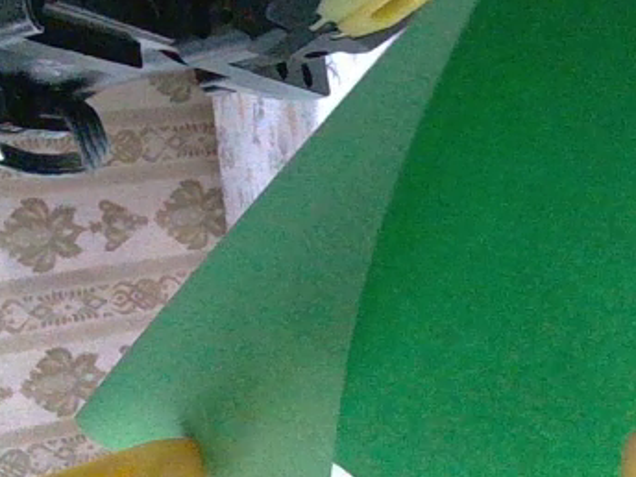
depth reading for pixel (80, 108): 17.8 centimeters
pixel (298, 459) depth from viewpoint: 10.1 centimeters
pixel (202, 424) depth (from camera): 10.2 centimeters
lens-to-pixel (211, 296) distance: 9.8 centimeters
